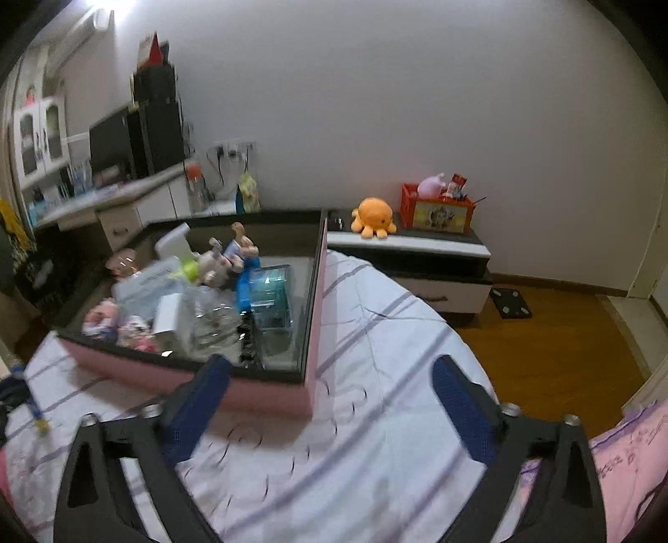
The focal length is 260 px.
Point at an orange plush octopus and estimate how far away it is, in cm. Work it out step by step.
Location: (373, 218)
Edges: (373, 238), (375, 197)
Size in the image = √((375 - 373)² + (238 - 197)²) = 41 px
True size ≈ 16.9 cm
Depth = focal length × true size / size in the image = 260 × 16.9 / 41 = 107.2 cm
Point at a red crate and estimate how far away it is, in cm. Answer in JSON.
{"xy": [436, 211], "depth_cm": 102.1}
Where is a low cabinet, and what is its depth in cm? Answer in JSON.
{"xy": [418, 247], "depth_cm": 96.2}
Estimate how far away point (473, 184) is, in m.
1.11
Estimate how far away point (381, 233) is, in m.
1.01
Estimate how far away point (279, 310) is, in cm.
20.3
